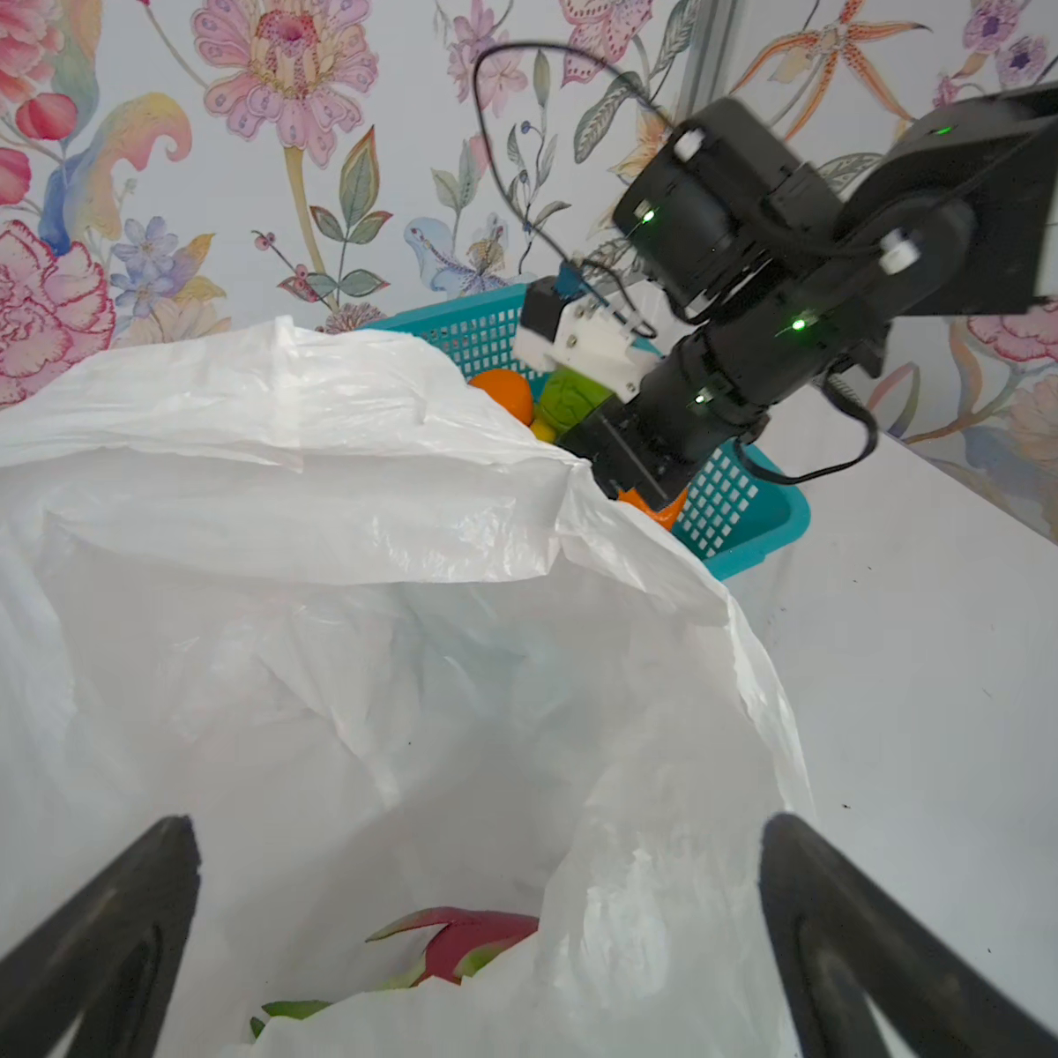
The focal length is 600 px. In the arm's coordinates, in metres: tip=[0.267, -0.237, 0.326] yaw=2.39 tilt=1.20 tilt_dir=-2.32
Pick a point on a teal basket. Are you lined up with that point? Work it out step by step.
Teal basket: at (744, 516)
Where the gripper would land if lowered vertically: (470, 1020)
Offset right in the image ≈ 0.211 m
Offset up in the image ≈ 0.279 m
Image right, in the arm's axes = (cos(yaw), sin(yaw)) = (cos(2.39), sin(2.39)) = (-0.731, 0.683)
Image up, in the arm's axes = (-sin(yaw), cos(yaw)) = (-0.683, -0.731)
Move = offset right × image right + offset up × image up = 0.211 × (-0.731, 0.683) + 0.279 × (-0.683, -0.731) = (-0.345, -0.060) m
Goal = tip + move = (0.267, -0.237) + (-0.345, -0.060) = (-0.078, -0.297) m
Distance to move = √((-0.345)² + (-0.060)²) = 0.350 m
Lined up (within 0.02 m)? 0.350 ≥ 0.02, so no
